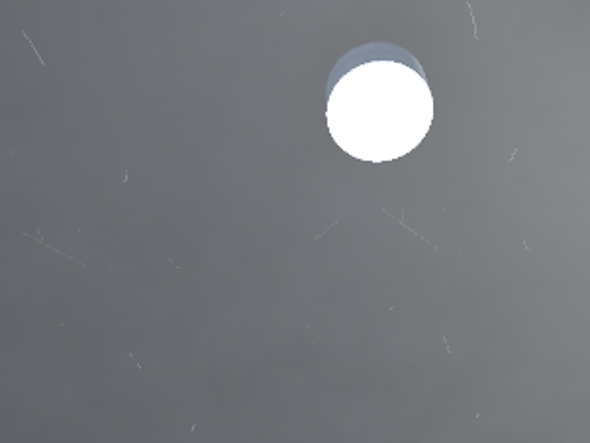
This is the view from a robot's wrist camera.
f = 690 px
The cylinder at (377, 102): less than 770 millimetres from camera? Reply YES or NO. YES.
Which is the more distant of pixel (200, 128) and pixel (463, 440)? Pixel (463, 440).
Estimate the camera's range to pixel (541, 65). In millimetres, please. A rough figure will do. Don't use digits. Three hundred fifty-nine millimetres.
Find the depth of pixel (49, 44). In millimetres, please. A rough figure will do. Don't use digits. Three hundred sixty millimetres.
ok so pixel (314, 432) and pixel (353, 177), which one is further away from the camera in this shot Pixel (314, 432).
